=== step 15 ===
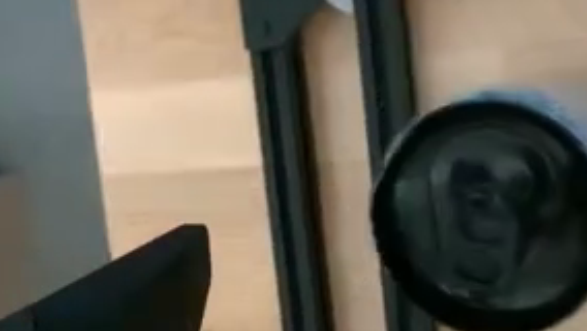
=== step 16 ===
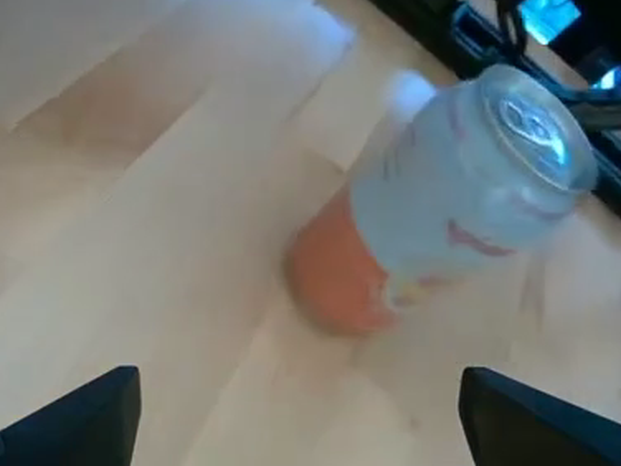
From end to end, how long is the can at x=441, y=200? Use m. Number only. 0.133
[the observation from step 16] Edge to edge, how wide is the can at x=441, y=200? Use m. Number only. 0.058
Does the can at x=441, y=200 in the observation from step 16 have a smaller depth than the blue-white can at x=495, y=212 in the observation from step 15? no
